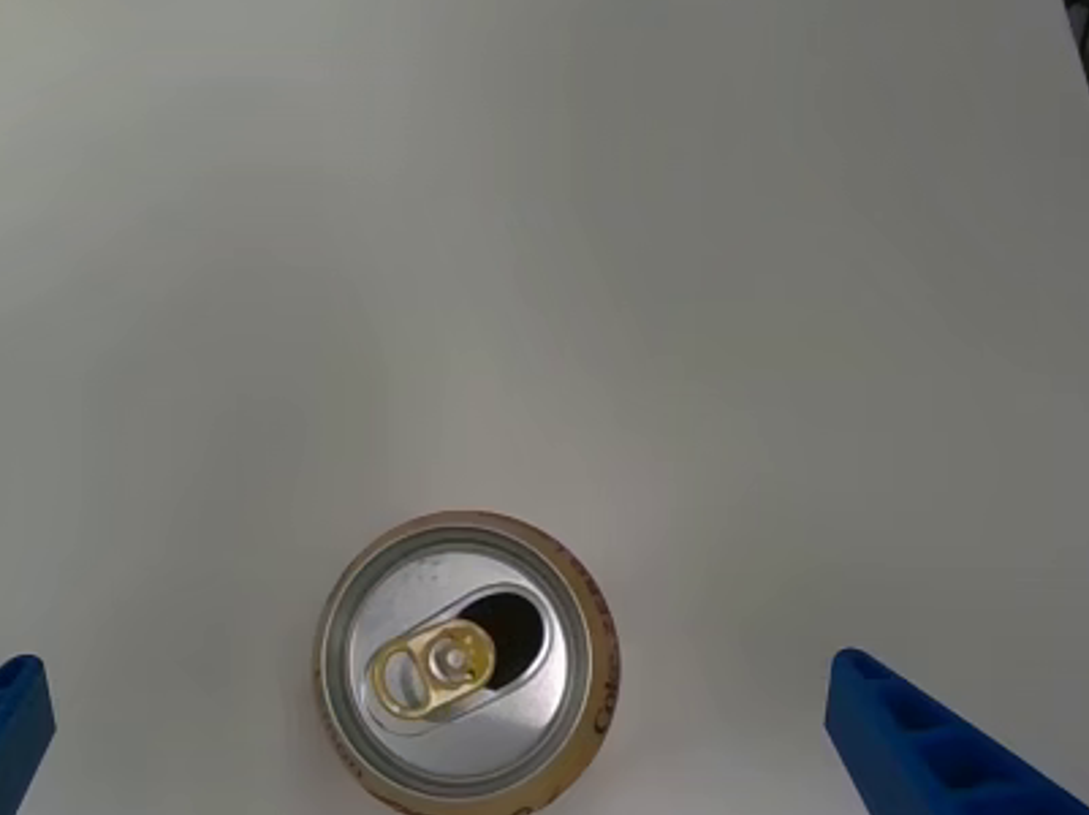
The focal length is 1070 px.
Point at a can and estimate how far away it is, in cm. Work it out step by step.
Position in the image: (438, 666)
Endpoints: (316, 669), (620, 669)
Apparent size = 620 - 316 = 304 px
Actual size ≈ 6.3 cm
Depth = focal length * actual size / apparent size = 1070 * 6.3 / 304 = 22.2 cm
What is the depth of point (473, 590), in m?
0.22
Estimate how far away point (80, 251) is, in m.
0.40
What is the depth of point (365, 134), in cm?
39.8
